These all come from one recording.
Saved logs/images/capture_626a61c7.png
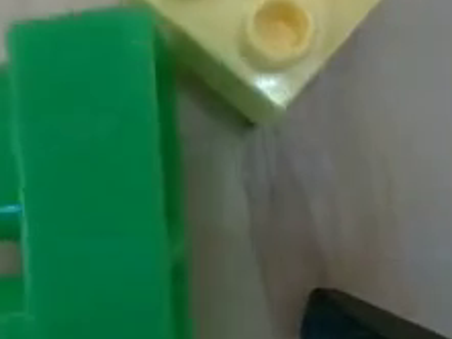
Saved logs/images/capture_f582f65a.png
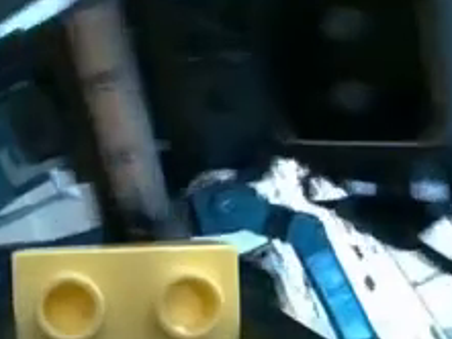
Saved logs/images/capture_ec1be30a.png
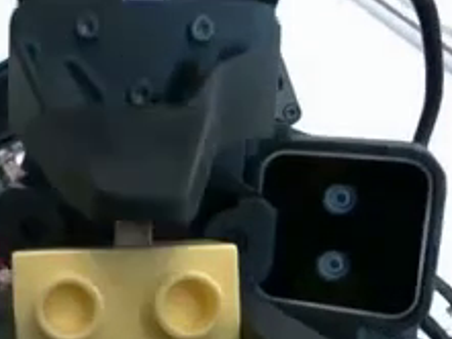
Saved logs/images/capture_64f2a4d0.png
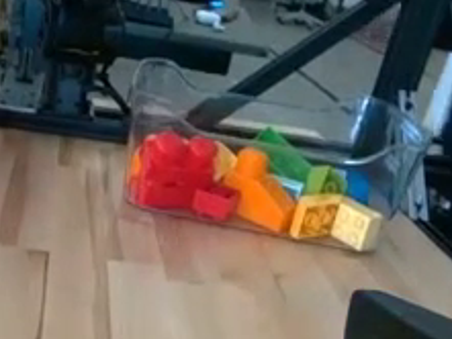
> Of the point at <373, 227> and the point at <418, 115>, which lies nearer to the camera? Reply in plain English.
Closer: the point at <373, 227>
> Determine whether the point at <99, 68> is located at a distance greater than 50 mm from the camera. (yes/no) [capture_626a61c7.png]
Yes.
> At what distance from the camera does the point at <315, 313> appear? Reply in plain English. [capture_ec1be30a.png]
I'd estimate 190 mm.
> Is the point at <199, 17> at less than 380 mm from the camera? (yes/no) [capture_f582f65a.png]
Yes.
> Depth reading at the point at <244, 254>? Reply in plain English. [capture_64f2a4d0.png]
Estimated at 562 mm.
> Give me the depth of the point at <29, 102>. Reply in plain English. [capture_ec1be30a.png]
Maybe 120 mm.
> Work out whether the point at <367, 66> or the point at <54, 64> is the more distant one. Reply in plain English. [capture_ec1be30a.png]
The point at <367, 66>, by depth.
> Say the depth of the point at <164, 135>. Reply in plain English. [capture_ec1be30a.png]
107 mm, roughly.
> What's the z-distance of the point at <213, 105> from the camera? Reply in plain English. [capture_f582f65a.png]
178 mm, roughly.
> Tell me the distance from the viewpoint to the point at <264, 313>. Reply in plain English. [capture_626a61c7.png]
Maybe 110 mm.
